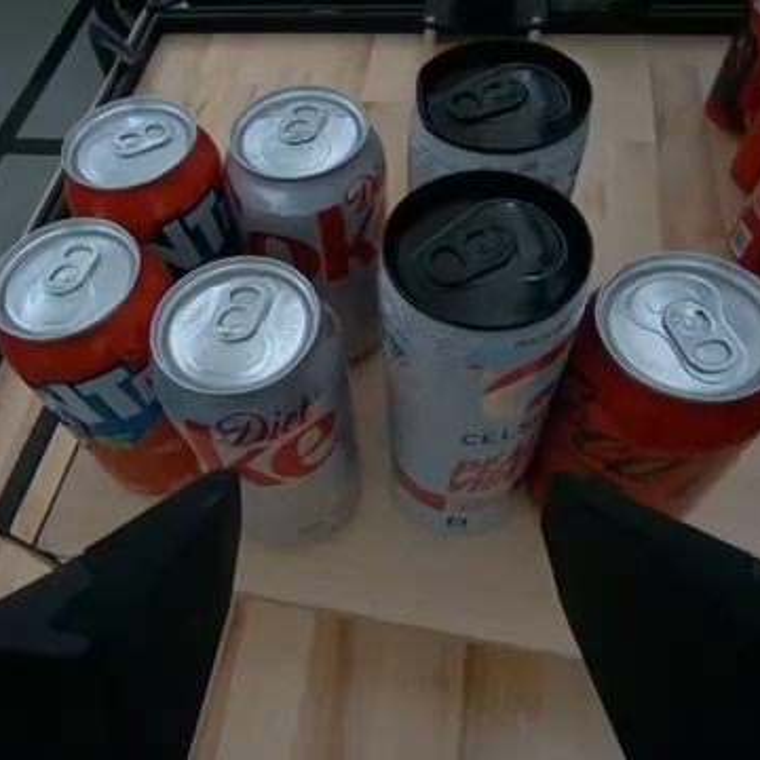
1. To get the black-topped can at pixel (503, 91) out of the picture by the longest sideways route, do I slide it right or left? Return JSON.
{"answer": "left"}
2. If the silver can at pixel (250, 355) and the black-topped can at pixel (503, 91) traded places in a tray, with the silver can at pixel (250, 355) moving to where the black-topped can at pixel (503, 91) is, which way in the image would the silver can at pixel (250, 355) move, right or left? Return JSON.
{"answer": "right"}
